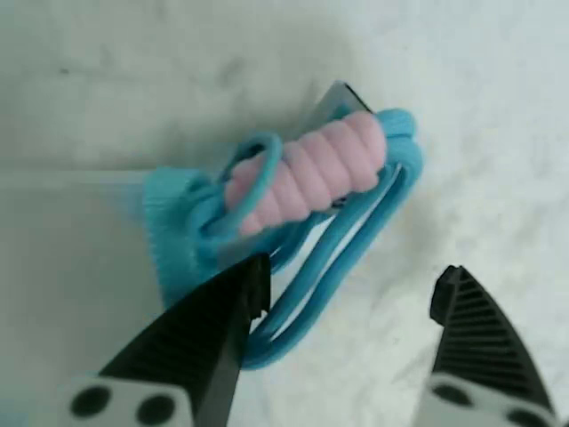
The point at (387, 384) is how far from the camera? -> Somewhere near 16.8 centimeters.
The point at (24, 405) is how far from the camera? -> Somewhere near 16.5 centimeters.
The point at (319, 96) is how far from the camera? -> Somewhere near 12.8 centimeters.
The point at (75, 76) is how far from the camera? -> Somewhere near 12.5 centimeters.
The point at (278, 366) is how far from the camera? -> Somewhere near 16.6 centimeters.
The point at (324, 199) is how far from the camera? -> Somewhere near 11.3 centimeters.
